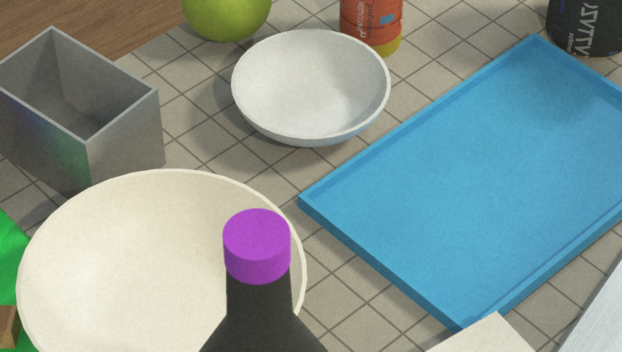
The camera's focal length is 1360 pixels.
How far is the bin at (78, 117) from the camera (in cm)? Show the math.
Actual size ≈ 10.6 cm
Opposite edges: (41, 181), (112, 62)
Size in pixels = √((112 − 41)² + (181 − 62)²) = 139 px
Depth = focal length × actual size / size in pixels = 1360 × 10.6 / 139 = 103.7 cm
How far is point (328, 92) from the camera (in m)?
1.087
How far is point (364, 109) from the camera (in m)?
1.066
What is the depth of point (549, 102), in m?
1.082
